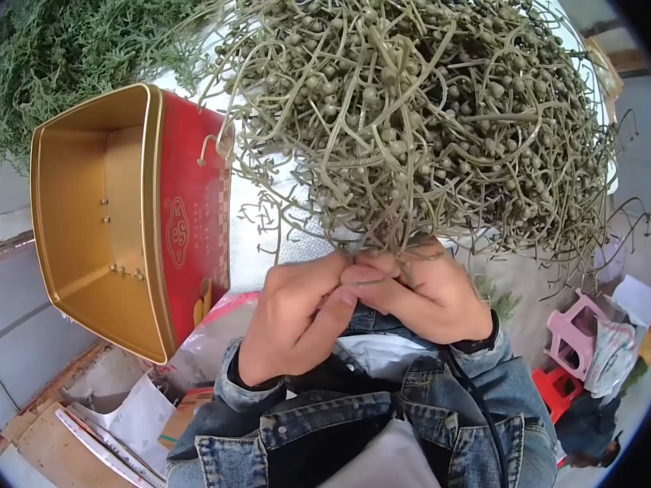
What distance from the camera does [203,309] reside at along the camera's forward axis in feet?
0.61

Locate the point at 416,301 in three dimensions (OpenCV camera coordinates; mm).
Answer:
(60, 38, 154)

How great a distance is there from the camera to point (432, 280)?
151 mm

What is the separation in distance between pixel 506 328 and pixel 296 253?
4.275ft

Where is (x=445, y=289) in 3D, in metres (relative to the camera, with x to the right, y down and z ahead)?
(0.081, 0.031, 0.152)

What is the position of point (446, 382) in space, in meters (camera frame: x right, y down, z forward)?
(0.146, 0.163, 0.238)

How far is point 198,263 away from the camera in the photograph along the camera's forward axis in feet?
0.56

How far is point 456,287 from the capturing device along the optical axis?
154 millimetres

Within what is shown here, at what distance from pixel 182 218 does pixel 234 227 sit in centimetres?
8.7

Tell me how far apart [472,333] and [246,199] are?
22.8cm

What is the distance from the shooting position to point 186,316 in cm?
15.9

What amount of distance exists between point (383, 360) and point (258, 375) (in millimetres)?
216

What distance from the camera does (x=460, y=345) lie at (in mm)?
218

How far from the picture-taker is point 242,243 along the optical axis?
233 millimetres

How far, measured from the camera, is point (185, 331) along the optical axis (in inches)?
6.18

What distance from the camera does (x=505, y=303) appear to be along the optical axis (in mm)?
1013
